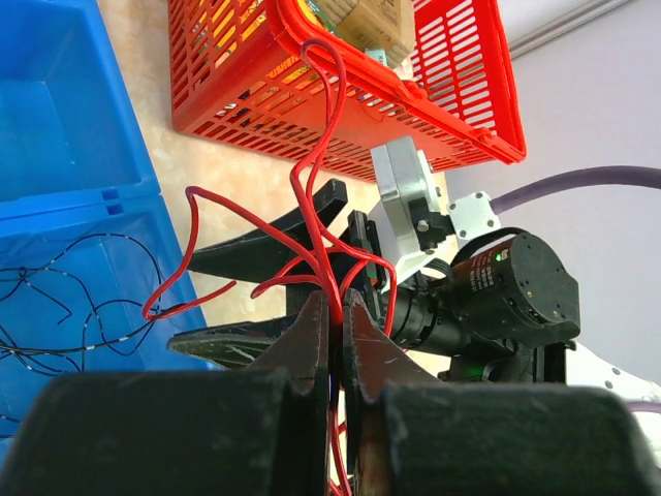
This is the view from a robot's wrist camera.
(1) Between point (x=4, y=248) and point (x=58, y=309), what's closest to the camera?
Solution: point (x=4, y=248)
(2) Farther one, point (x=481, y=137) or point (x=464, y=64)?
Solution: point (x=464, y=64)
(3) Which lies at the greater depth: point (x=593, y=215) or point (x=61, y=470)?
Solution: point (x=593, y=215)
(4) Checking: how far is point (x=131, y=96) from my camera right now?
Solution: 41.7 cm
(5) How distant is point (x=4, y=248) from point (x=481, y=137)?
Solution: 45.3 cm
